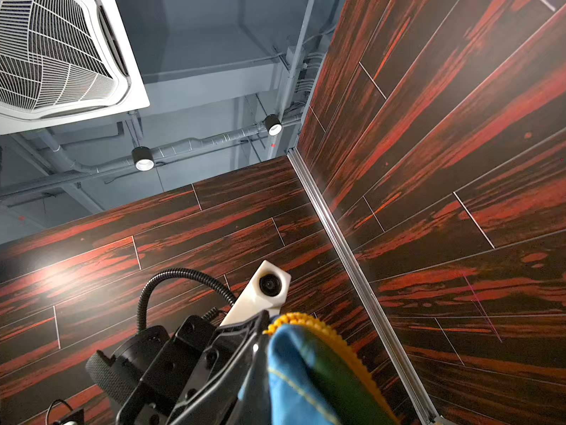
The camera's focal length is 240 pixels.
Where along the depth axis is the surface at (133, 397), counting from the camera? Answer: roughly 64 millimeters
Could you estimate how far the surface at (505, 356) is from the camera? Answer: roughly 492 millimeters
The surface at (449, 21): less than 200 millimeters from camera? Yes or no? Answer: no
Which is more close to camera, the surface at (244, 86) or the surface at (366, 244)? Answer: the surface at (366, 244)
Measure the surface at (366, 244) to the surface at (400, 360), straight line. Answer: roughly 363 millimeters
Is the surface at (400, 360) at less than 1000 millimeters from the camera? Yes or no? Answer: yes
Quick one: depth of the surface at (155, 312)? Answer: roughly 690 millimeters
